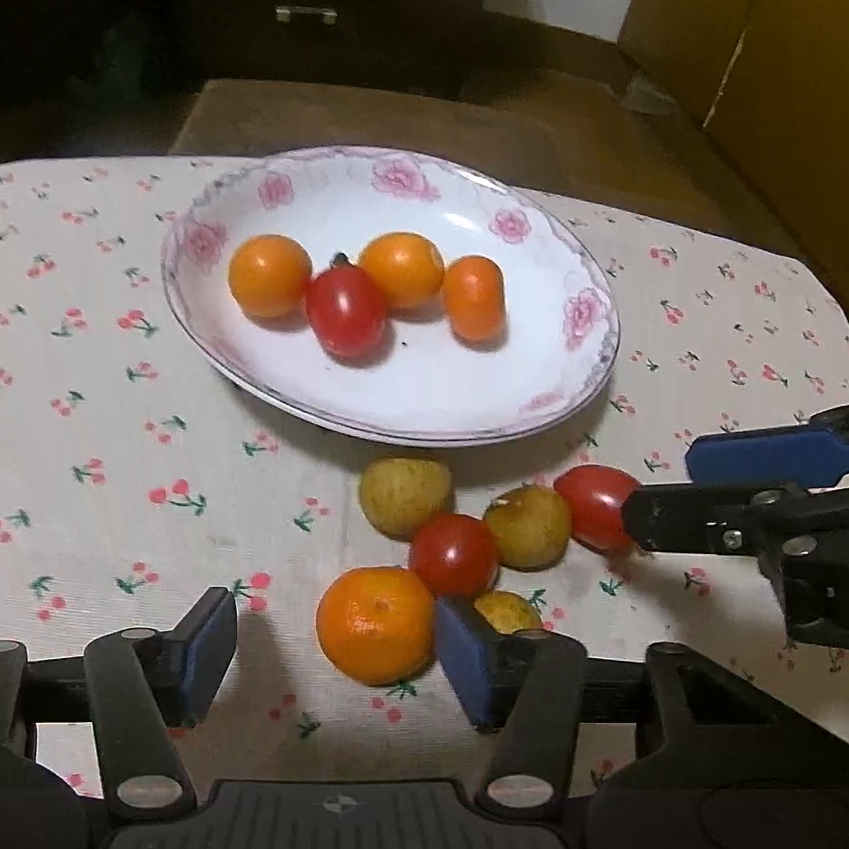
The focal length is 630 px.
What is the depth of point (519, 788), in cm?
6.3
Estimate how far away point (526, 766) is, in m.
0.066
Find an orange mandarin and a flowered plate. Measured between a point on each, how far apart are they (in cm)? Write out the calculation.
Orange mandarin: pixel (379, 623), depth ≈ 16.3 cm
Flowered plate: pixel (543, 400), depth ≈ 22.1 cm
Difference across the image ≈ 9.1 cm
Depth difference = 22.1 - 16.3 = 5.8 cm
Straight-line distance = sqrt(difference across the image^2 + depth difference^2) = sqrt(9.1^2 + 5.8^2) = 10.8 cm
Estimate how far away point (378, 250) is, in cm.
24.1
